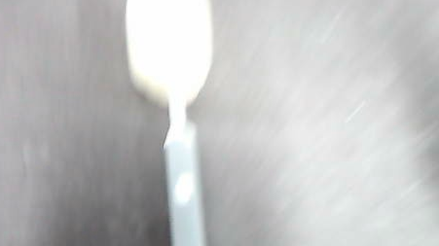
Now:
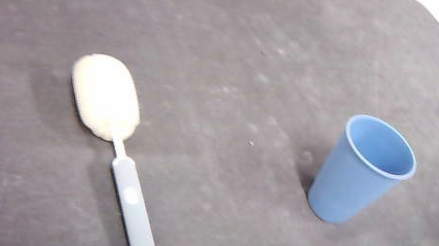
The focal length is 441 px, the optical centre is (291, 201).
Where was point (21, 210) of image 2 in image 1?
[43, 199]
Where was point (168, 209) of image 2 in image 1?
[232, 207]
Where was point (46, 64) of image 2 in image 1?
out of view
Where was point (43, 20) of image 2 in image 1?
out of view
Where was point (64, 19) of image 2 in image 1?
out of view
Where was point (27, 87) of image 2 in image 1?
[73, 22]
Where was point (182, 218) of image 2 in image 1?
[248, 221]
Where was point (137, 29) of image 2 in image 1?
out of view
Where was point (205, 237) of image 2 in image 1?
out of view
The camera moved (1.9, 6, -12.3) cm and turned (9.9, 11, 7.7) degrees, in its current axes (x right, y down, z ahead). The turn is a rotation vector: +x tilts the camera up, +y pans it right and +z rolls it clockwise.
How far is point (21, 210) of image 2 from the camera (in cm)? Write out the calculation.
In image 1: (43, 199)
Lens distortion: small
Corrected for the turn = (43, 199) rotated by (-9.9, -11, -7.7) degrees = (-83, 327)
Disparity in y = 327 - 210 = 117 px
Pixels from centre = 327 - 201 = 126 px
Depth = (focal length * move down - pixels from centre * move ahead) / disparity = (441 * 6 - 126 * (-12.3)) / 117 = (2646 - (-1549.8)) / 117 = 4195.8 / 117 = 35.9 cm
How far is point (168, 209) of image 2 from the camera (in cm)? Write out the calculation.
In image 1: (232, 207)
Lens distortion: small
Corrected for the turn = (232, 207) rotated by (-9.9, -11, -7.7) degrees = (147, 301)
Disparity in y = 301 - 209 = 92 px
Pixels from centre = 301 - 201 = 100 px
Depth = (focal length * move down - pixels from centre * move ahead) / disparity = (441 * 6 - 100 * (-12.3)) / 92 = (2646 - (-1230)) / 92 = 3876 / 92 = 42.1 cm
